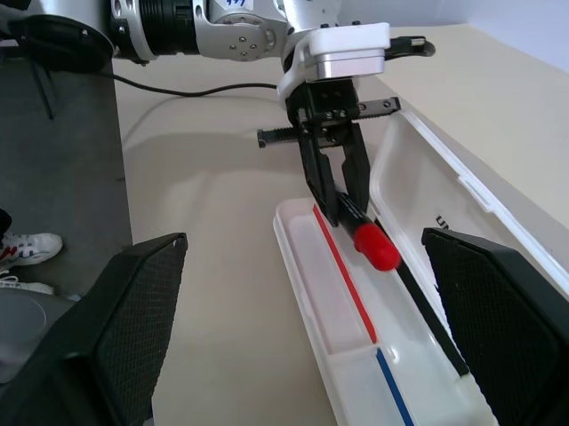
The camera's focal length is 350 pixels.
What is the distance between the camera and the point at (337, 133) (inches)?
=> 10.3 inches
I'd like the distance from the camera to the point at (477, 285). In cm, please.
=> 7.6 centimetres
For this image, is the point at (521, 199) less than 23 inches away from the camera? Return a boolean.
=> true
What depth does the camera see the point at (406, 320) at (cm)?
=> 23.5 centimetres
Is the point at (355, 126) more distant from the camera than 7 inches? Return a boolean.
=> true
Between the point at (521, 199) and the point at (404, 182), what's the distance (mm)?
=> 145 millimetres
